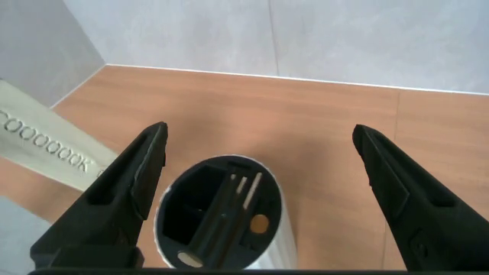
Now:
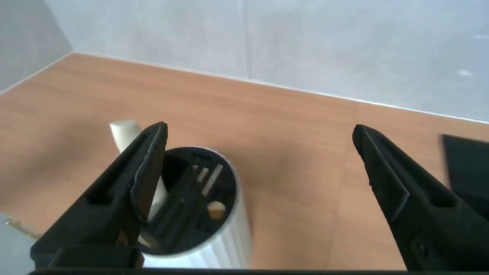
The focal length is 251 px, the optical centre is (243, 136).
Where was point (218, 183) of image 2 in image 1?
[259, 194]
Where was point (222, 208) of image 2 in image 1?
[265, 221]
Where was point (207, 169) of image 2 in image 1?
[245, 179]
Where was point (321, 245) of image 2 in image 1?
[373, 252]
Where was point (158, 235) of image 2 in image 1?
[201, 253]
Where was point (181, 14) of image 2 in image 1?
[204, 16]
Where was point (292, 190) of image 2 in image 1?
[335, 192]
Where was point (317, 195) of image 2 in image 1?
[364, 197]
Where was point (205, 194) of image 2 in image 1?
[245, 207]
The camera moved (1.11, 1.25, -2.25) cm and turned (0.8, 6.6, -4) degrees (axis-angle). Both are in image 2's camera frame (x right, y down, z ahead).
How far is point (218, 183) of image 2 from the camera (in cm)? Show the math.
Match in image 1: (259, 194)
Lens distortion: small
Corrected for the turn = (259, 194) rotated by (-0.8, -6.6, 4) degrees = (226, 198)
Disparity in y = 198 - 183 = 15 px
Pixels from centre = 198 - 136 = 62 px
Depth = (focal length * move down - pixels from centre * move ahead) / disparity = (251 * 1.25 - 62 * (-2.25)) / 15 = (313.75 - (-139.5)) / 15 = 453.25 / 15 = 30.2 cm
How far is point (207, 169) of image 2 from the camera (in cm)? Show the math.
Match in image 1: (245, 179)
Lens distortion: small
Corrected for the turn = (245, 179) rotated by (-0.8, -6.6, 4) degrees = (213, 182)
Disparity in y = 182 - 169 = 13 px
Pixels from centre = 182 - 136 = 46 px
Depth = (focal length * move down - pixels from centre * move ahead) / disparity = (251 * 1.25 - 46 * (-2.25)) / 13 = (313.75 - (-103.5)) / 13 = 417.25 / 13 = 32.1 cm
